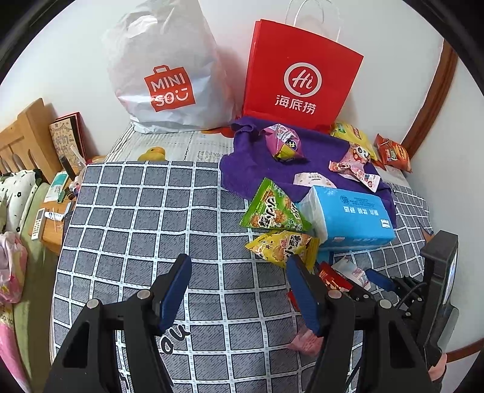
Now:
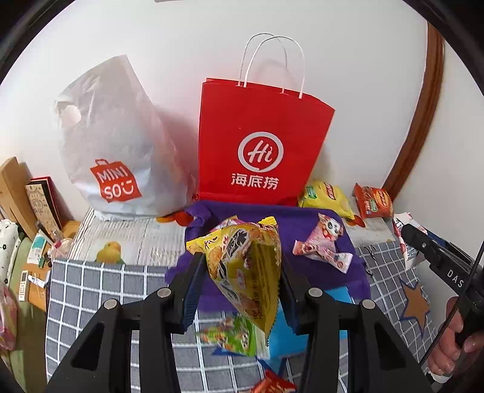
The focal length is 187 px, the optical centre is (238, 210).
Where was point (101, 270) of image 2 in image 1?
[145, 165]
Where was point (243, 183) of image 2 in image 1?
[285, 105]
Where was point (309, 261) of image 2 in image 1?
[343, 179]
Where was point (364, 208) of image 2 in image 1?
[385, 155]
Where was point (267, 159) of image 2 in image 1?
[307, 86]
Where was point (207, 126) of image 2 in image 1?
[260, 52]
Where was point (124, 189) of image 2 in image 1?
[178, 96]
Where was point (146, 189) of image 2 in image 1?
[201, 96]
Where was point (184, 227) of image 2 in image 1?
[229, 137]
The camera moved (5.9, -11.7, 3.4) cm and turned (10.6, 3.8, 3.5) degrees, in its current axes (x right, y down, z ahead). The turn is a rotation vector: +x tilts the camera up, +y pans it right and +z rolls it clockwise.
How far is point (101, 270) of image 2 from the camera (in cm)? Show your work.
Match in image 1: (145, 165)
Lens distortion: too large to triangulate
Estimated depth ≈ 24.8 cm
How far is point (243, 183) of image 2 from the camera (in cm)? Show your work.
Match in image 1: (285, 105)
Lens distortion: too large to triangulate
Estimated depth ≈ 37.6 cm
